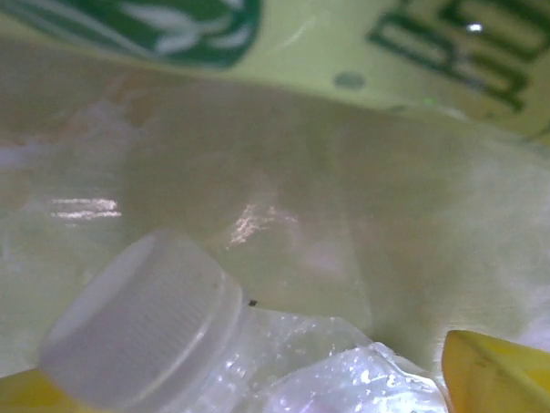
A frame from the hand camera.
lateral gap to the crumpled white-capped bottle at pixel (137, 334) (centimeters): left 4
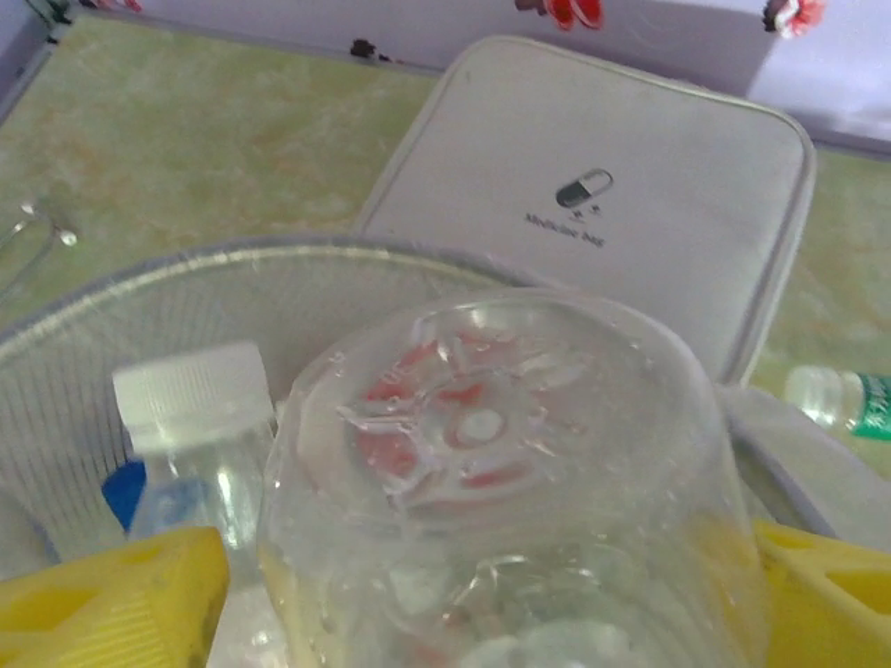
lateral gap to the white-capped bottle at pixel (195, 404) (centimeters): left 6
